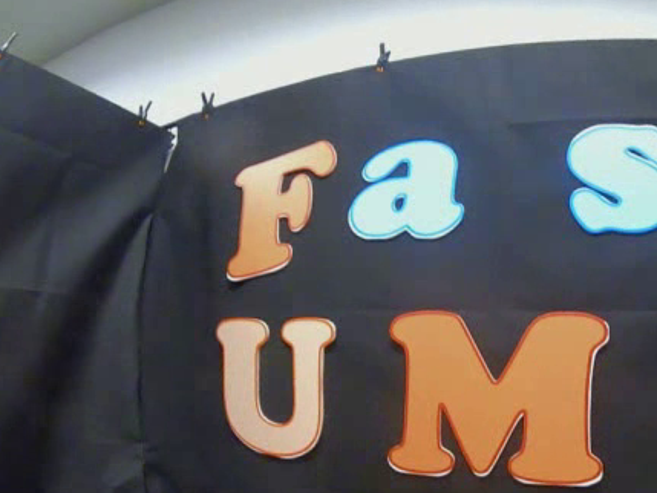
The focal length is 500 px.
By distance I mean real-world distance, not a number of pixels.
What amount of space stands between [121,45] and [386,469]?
8.555 ft

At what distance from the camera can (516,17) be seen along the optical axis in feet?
3.858

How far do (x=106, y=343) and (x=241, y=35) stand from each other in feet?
4.275

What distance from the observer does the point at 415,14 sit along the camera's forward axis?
1.355m

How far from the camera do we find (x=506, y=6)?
121.2cm

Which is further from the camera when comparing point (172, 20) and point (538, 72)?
point (172, 20)

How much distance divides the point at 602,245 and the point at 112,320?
1172mm

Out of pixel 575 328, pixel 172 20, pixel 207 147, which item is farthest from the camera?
pixel 172 20

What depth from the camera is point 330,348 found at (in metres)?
0.971

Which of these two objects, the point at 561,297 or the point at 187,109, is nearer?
the point at 561,297

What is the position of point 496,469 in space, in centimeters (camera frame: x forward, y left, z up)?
(71.3, -26.5, -41.8)

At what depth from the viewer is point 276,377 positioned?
1.022 metres

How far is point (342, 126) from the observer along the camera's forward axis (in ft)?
3.855

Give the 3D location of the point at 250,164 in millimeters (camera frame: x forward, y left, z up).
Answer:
(1301, 211, 247)

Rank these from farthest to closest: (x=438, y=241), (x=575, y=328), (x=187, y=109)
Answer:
(x=187, y=109)
(x=438, y=241)
(x=575, y=328)

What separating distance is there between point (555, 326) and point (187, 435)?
2.977 feet

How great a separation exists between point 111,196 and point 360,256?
800mm

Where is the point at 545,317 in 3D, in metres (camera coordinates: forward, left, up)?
(0.757, -0.353, -0.128)

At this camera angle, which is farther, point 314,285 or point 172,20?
point 172,20

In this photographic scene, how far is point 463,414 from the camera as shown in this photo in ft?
2.545

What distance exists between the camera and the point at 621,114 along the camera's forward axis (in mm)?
831

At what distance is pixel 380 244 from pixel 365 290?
0.355 feet

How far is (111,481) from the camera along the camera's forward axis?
1045mm
